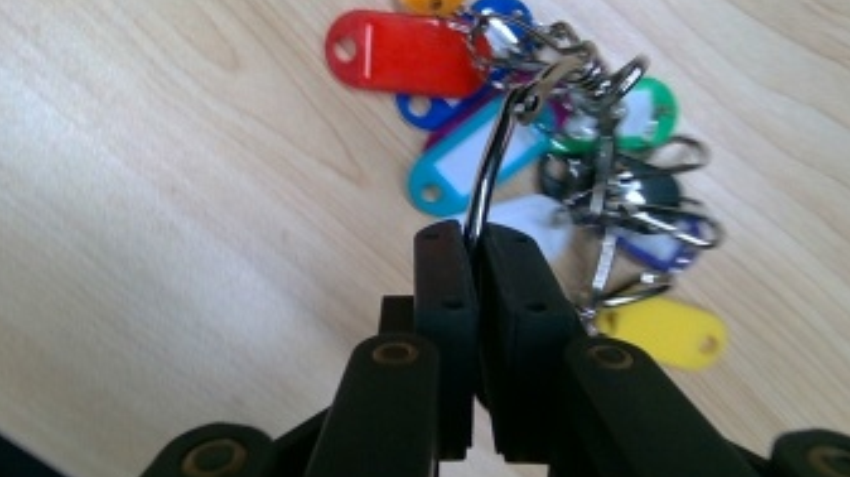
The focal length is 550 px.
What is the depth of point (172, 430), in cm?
17.7
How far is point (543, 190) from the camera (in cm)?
17.6
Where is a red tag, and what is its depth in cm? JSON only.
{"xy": [394, 54], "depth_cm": 15.7}
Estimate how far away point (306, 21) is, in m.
0.159
